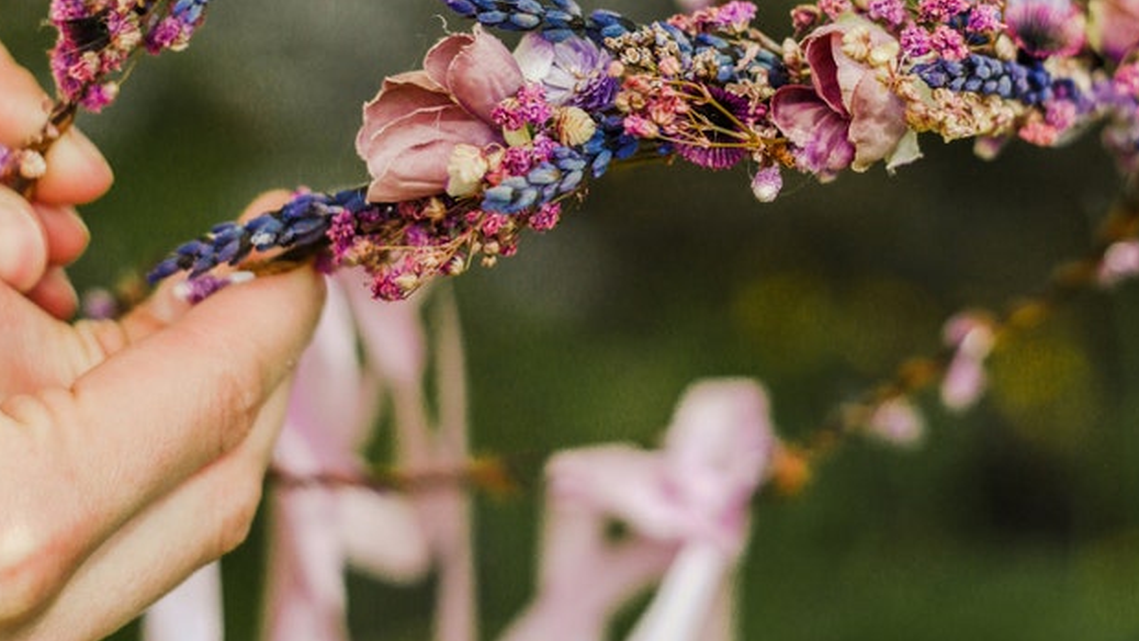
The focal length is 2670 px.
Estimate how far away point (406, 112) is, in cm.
36.8
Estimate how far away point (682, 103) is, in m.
0.363
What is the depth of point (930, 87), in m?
0.366
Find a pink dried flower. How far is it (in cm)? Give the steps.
Location: (438, 120)
Opposite edges: (372, 201), (500, 43)
Size in pixels = √((500 - 372)² + (201 - 43)²) = 203 px
Real size ≈ 2.8 cm
Distance from the camera = focal length · real size / size in pixels = 2670 · 2.8 / 203 = 36.8 cm
